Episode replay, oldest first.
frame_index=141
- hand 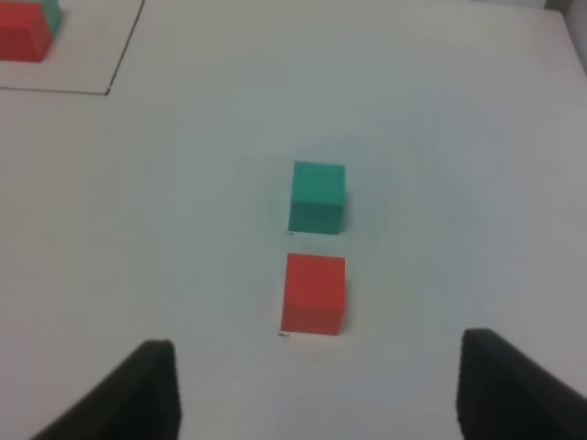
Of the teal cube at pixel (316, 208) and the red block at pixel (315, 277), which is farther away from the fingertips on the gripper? the teal cube
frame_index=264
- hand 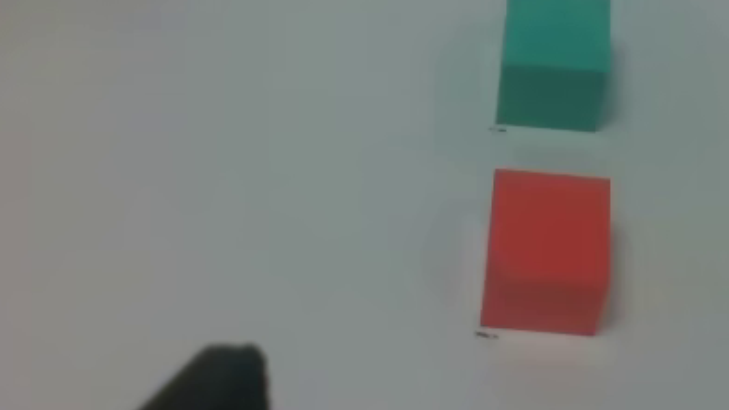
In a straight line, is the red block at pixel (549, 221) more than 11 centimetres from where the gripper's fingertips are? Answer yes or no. yes
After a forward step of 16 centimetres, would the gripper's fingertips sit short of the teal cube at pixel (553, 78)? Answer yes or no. yes
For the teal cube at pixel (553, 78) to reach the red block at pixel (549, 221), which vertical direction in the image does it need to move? down
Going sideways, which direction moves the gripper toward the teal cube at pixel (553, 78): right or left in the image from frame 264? right
